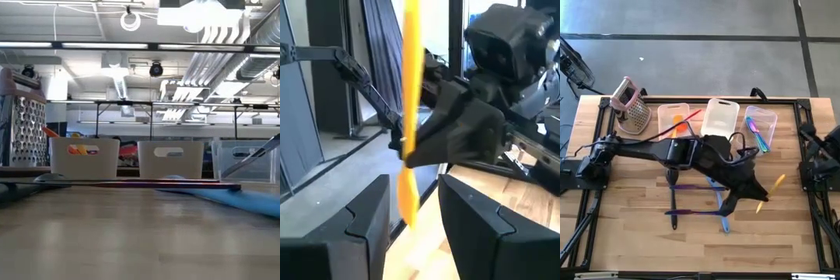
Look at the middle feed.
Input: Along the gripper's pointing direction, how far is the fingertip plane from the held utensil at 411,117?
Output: Close to 8.6 cm.
